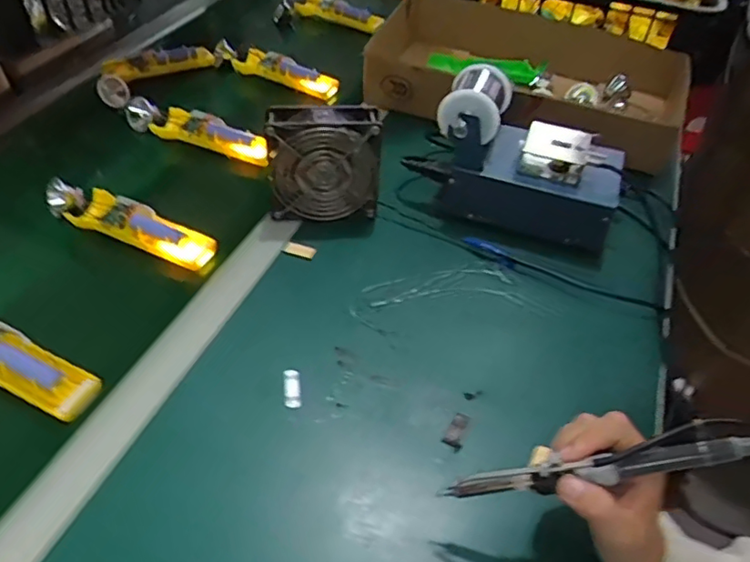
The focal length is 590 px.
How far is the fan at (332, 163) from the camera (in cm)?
63.3
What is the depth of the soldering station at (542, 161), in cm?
63.7
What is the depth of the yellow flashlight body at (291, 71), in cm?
86.5
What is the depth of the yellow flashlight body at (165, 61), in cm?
87.3
